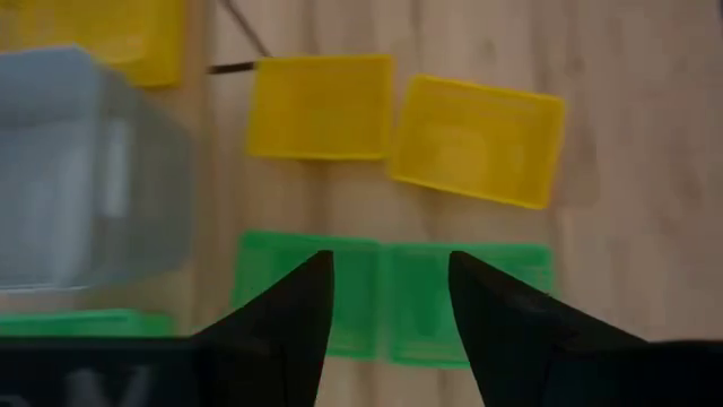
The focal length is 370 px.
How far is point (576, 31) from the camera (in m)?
0.42
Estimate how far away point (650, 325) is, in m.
0.36
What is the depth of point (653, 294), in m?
0.36
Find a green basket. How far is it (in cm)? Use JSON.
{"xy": [272, 252], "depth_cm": 39.6}
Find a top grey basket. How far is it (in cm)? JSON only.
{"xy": [96, 191], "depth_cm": 20.7}
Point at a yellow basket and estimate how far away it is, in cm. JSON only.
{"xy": [476, 148], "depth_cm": 40.9}
